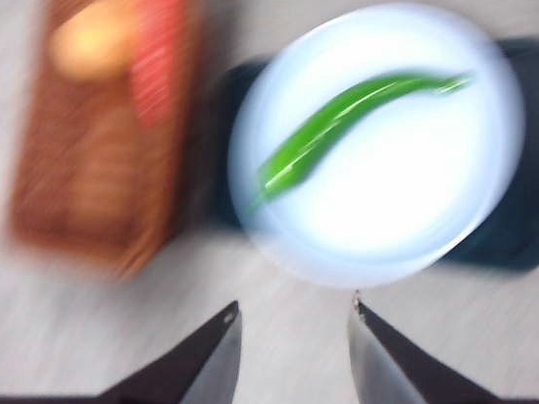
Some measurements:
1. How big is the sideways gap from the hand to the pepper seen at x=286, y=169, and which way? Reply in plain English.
It comes to 0.006 m left.
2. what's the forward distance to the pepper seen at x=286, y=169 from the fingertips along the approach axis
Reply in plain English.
Approx. 0.209 m.
